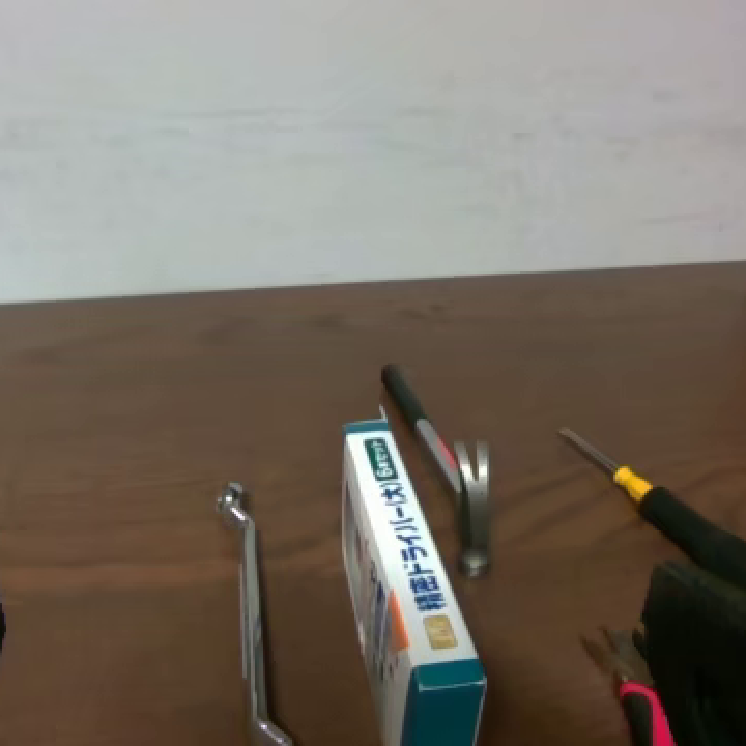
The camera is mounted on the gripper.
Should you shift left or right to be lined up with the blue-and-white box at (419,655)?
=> Right, judging by the image.
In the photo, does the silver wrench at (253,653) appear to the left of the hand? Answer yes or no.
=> Yes.
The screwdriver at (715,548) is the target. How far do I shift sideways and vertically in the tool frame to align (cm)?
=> To center the screwdriver at (715,548) on the tool axis, the gripper moves 18.8 centimetres right and 13.6 centimetres down.
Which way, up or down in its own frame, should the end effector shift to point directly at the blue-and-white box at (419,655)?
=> Go down.
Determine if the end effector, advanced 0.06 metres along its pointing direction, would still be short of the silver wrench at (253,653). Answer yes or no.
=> Yes.
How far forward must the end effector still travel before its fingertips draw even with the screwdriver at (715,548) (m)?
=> 0.181 metres or so.
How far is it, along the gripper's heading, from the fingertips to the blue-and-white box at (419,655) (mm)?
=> I'd say 72 millimetres.
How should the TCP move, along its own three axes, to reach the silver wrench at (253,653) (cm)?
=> Move the gripper 2.6 centimetres left, 15.3 centimetres down and 13.4 centimetres forward.
